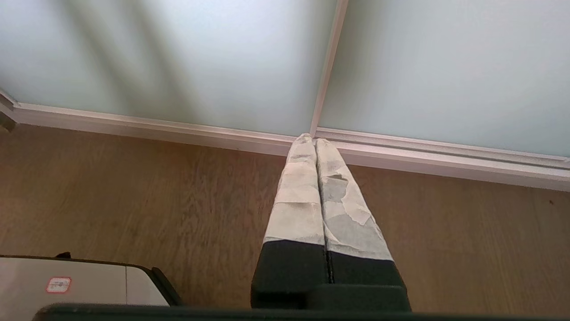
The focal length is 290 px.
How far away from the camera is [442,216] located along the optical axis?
2.666 ft

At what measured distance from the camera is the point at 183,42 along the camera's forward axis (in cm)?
53.6

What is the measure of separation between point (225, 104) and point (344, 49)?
0.32m

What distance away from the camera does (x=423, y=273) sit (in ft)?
2.44

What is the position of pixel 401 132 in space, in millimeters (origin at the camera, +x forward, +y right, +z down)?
(706, 285, -70)

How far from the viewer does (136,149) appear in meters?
0.84

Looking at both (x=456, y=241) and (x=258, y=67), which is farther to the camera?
(x=456, y=241)

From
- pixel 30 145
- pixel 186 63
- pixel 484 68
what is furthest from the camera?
pixel 30 145

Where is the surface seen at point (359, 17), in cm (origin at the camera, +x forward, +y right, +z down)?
(44.5, 11.6, -22.5)

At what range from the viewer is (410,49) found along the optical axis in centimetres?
48.5

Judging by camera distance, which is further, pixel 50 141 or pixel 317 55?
pixel 50 141

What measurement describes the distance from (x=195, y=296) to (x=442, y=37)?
73.5cm

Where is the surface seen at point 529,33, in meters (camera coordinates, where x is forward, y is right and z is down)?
(0.429, 0.370, -0.193)

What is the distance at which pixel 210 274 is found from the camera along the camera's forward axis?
702 mm

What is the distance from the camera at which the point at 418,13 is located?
426mm

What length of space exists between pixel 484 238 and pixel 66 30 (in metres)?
1.11

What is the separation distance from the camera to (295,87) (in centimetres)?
60.8

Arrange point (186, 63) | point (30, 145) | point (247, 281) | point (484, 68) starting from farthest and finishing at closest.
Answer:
point (30, 145) > point (247, 281) > point (186, 63) > point (484, 68)

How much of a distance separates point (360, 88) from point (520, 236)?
670mm

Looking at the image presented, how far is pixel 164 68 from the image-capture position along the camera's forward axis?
0.60m

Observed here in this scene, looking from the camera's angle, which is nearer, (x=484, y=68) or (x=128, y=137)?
(x=484, y=68)

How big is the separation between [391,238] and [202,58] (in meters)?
0.65

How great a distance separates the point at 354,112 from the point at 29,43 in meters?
0.70
